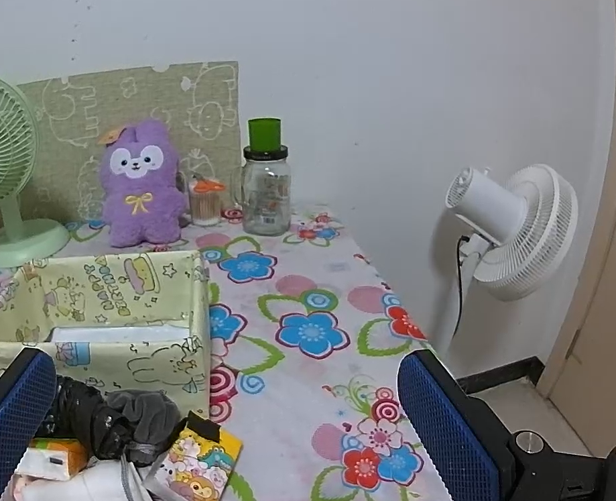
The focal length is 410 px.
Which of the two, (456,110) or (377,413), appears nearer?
(377,413)

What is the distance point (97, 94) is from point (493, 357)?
1.333 metres

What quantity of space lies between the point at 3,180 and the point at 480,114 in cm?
93.5

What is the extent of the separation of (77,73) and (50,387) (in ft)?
2.314

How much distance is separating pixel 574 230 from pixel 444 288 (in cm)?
42.1

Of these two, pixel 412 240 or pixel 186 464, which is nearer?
pixel 186 464

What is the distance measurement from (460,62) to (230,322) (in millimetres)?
717

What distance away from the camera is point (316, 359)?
1.363 ft

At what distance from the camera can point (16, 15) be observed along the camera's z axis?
514 mm

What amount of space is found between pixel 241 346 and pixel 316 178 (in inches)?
18.20

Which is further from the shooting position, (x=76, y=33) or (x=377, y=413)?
(x=76, y=33)

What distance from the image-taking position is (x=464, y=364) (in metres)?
1.227

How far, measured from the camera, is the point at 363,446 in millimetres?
315

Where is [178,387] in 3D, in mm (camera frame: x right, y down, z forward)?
(-96, 107, 295)

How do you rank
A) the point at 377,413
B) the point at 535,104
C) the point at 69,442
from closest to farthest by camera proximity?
the point at 69,442 < the point at 377,413 < the point at 535,104

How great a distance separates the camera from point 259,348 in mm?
424

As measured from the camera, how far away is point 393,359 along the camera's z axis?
41.8 cm

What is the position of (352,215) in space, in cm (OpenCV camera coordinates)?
(9.4, -7.2, 86.5)

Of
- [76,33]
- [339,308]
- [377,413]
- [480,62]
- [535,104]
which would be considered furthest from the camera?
[535,104]

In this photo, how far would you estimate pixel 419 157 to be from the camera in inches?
33.43

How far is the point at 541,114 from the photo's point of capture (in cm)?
88.9

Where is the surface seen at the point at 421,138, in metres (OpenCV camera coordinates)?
(0.248, -0.231, 0.833)

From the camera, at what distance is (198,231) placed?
2.233 feet
